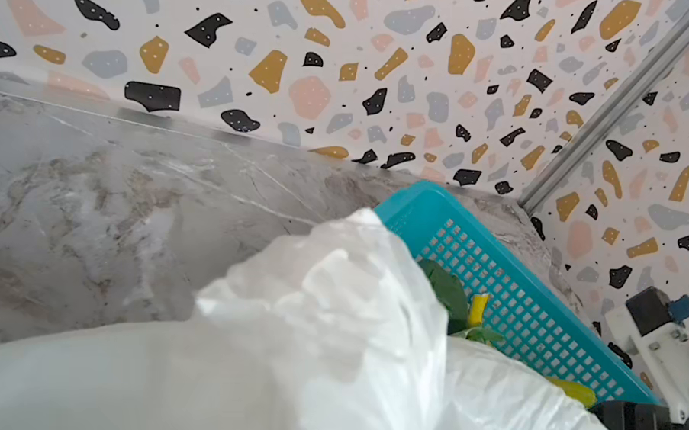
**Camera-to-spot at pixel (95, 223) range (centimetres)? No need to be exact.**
46cm.

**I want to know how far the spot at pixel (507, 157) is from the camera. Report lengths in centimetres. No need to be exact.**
85cm.

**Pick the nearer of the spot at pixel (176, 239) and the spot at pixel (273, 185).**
The spot at pixel (176, 239).

